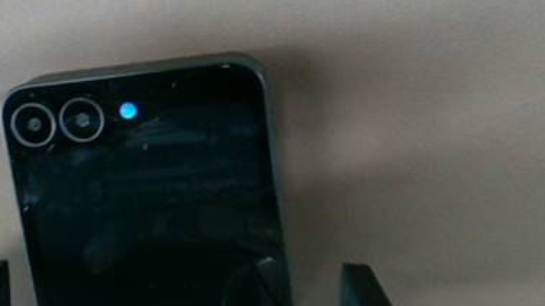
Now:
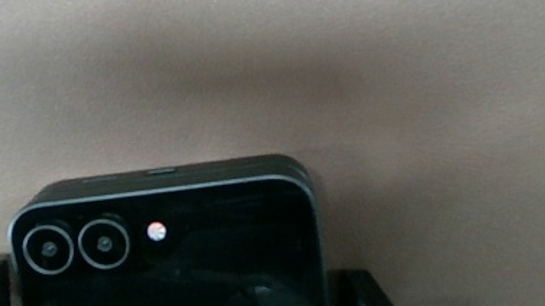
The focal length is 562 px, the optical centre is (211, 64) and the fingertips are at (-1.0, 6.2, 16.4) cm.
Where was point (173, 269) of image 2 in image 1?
[141, 144]
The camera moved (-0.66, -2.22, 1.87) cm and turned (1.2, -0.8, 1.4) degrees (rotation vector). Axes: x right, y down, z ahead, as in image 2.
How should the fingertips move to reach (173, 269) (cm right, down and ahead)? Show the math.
Same point in image 1: (141, 144)
Lens distortion: small
With the camera's turn undone = (141, 144) rotated by (-1.2, 0.8, -1.4) degrees = (151, 158)
Parallax in y = 158 - 269 = -111 px
Pixels from centre = 158 - 64 = 94 px
Depth = (focal length * move down - pixels from centre * move ahead) / parallax = (562 * (-2.22) - 94 * 1.87) / (-111) = (-1247.64 - 175.78) / (-111) = -1423.42 / (-111) = 12.8 cm
Right of the camera = (x - centre x) * depth / focal length = (173 - 211) * 12.8 / 562 = -0.9 cm
Down from the camera = (y - centre y) * depth / focal length = (269 - 64) * 12.8 / 562 = 4.7 cm
From the fingertips = (right, down, depth) - fingertips = (-0.9, 4.7, 12.8) - (-1.0, 6.2, 16.4) = (0.1, -1.5, -3.6) cm
Is that point where the fingertips would close? maybe
